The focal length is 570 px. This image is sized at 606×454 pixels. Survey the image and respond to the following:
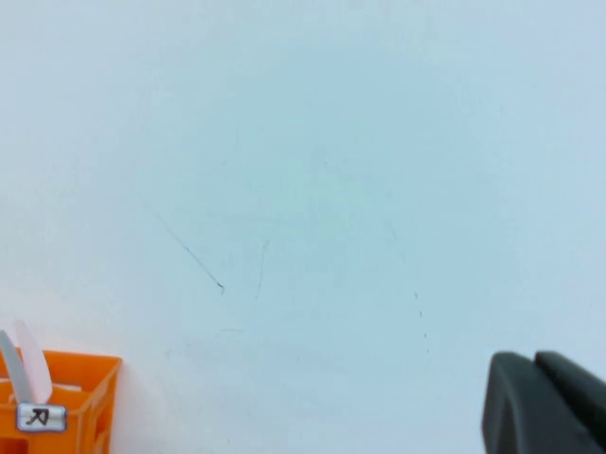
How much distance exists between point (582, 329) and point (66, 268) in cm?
54.5

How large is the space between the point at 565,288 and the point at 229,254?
1.151 feet

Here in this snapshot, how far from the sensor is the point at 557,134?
581 mm

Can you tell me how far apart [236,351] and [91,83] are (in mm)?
312

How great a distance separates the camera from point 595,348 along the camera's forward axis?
1.999 ft

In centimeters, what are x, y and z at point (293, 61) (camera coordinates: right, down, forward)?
(-0.8, -17.8, 57.4)

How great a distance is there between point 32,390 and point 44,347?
14.2cm

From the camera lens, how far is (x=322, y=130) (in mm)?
582

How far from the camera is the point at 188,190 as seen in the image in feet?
1.94

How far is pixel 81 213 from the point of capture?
0.60 meters

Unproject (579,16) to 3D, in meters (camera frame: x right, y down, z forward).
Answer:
(0.273, -0.219, 0.567)

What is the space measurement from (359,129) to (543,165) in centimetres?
19.0

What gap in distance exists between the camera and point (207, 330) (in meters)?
0.61

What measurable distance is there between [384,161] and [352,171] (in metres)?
0.03

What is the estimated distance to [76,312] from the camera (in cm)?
61.3

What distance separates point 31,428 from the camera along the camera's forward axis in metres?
0.46

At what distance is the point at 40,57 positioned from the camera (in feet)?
1.89

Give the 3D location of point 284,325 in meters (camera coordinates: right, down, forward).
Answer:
(-0.018, 0.092, 0.610)
